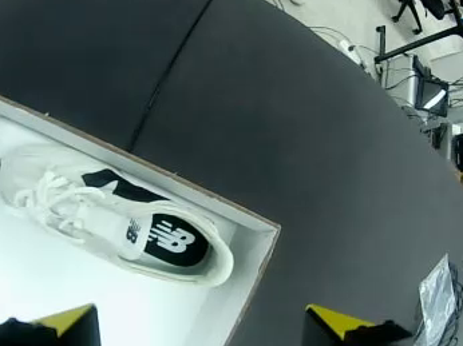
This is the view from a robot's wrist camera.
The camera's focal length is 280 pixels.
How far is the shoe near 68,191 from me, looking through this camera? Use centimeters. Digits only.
25.9
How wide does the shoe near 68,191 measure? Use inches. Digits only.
3.3
